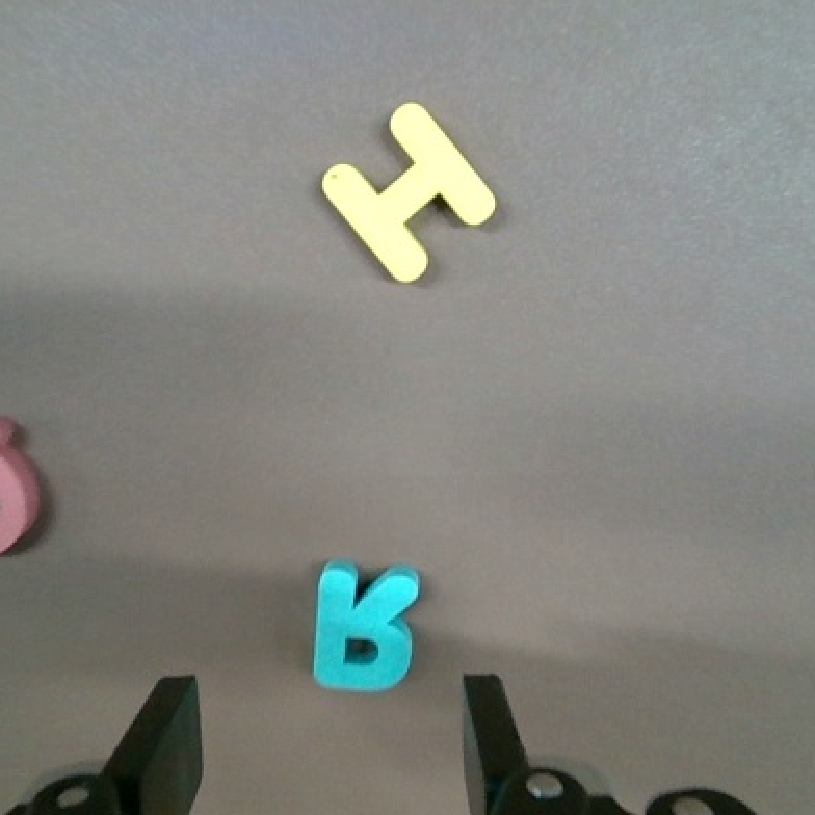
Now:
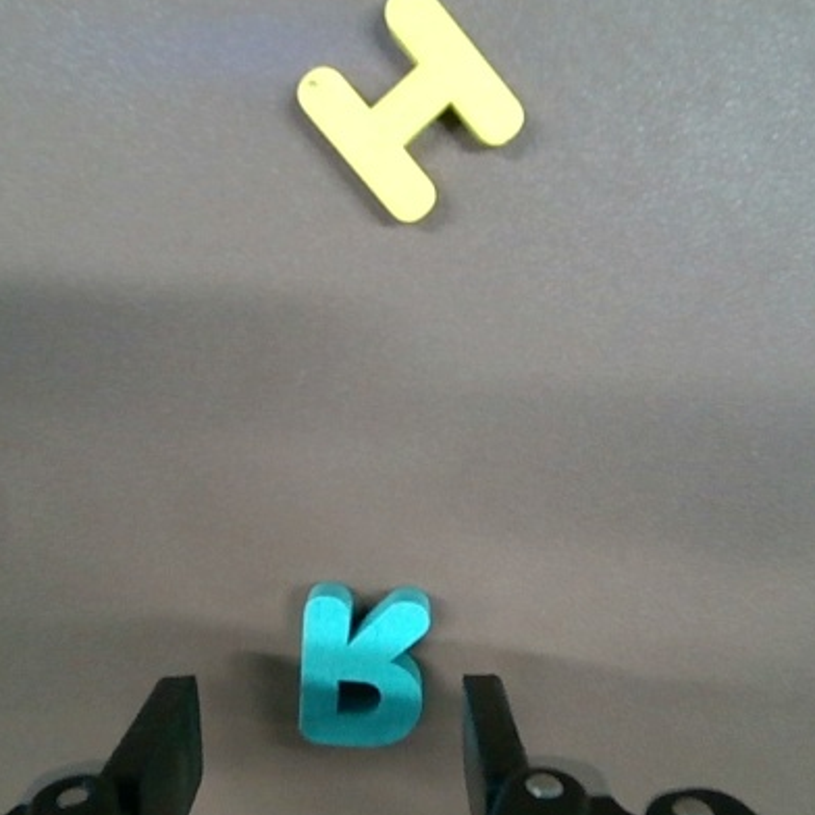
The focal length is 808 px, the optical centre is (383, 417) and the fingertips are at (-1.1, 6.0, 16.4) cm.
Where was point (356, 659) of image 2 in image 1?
[359, 621]
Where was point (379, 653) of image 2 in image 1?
[377, 617]
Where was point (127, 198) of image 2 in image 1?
[188, 256]
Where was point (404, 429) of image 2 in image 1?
[402, 439]
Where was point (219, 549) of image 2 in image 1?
[253, 531]
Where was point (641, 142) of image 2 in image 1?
[589, 221]
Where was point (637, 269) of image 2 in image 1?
[588, 317]
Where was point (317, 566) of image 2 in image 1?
[331, 545]
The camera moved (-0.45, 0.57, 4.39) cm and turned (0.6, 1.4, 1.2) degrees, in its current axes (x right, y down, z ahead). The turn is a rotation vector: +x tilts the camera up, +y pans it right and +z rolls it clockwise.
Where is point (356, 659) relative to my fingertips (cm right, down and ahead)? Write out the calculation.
Same point in image 1: (359, 621)
Lens distortion: small
Without the rotation = (359, 621) rotated by (-0.6, -1.4, -1.2) degrees = (344, 631)
Shift in y = 631 - 659 = -28 px
Pixels from centre = 631 - 417 = 214 px
Depth = (focal length * move down - pixels from centre * move ahead) / shift = (808 * 0.57 - 214 * 4.39) / (-28) = (460.56 - 939.46) / (-28) = -478.9 / (-28) = 17.1 cm
Right of the camera = (x - centre x) * depth / focal length = (356 - 383) * 17.1 / 808 = -0.6 cm
Down from the camera = (y - centre y) * depth / focal length = (659 - 417) * 17.1 / 808 = 5.1 cm
Offset = (right, down, depth) - fingertips = (-0.6, 5.1, 17.1) - (-1.1, 6.0, 16.4) = (0.5, -0.9, 0.7) cm
Would closing now pinch that exact spot? maybe
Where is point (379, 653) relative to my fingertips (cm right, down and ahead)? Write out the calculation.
Same point in image 1: (377, 617)
Lens distortion: small
Without the rotation = (377, 617) rotated by (-0.6, -1.4, -1.2) degrees = (362, 626)
Shift in y = 626 - 653 = -27 px
Pixels from centre = 626 - 417 = 209 px
Depth = (focal length * move down - pixels from centre * move ahead) / shift = (808 * 0.57 - 209 * 4.39) / (-27) = (460.56 - 917.51) / (-27) = -456.95 / (-27) = 16.9 cm
Right of the camera = (x - centre x) * depth / focal length = (379 - 383) * 16.9 / 808 = -0.1 cm
Down from the camera = (y - centre y) * depth / focal length = (653 - 417) * 16.9 / 808 = 4.9 cm
Offset = (right, down, depth) - fingertips = (-0.1, 4.9, 16.9) - (-1.1, 6.0, 16.4) = (1.0, -1.1, 0.5) cm
Would closing now pinch that exact spot? maybe
